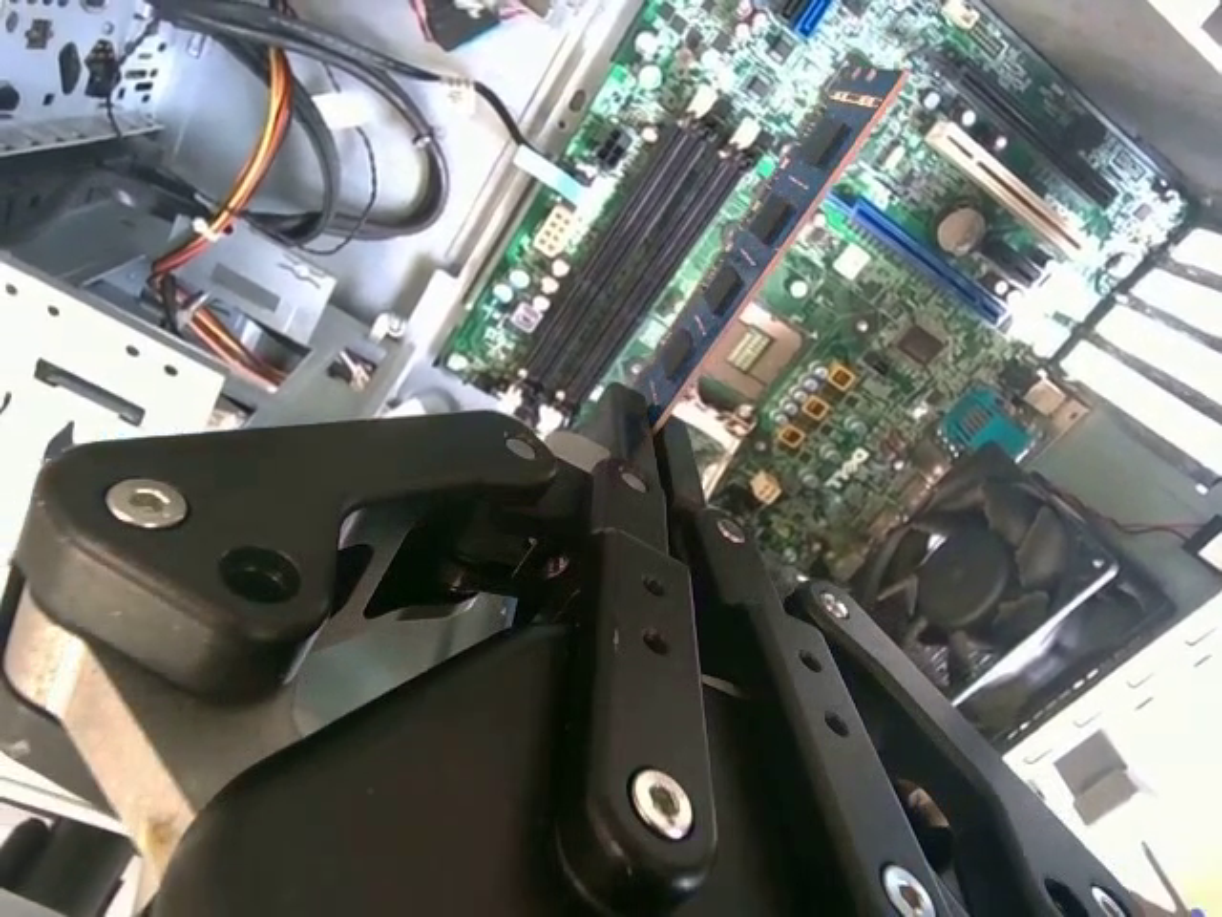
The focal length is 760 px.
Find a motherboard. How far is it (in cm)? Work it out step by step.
Position in the image: (995, 209)
Opposite edges: (585, 117), (1076, 401)
Span in the image = √((1076 − 585)² + (401 − 117)²) = 567 px
Actual span ≈ 25.1 cm
Distance from the camera = focal length × actual span ÷ span in the image = 760 × 25.1 ÷ 567 = 33.6 cm
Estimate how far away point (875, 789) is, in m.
0.074
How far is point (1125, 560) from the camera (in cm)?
25.4
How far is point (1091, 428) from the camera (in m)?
0.322
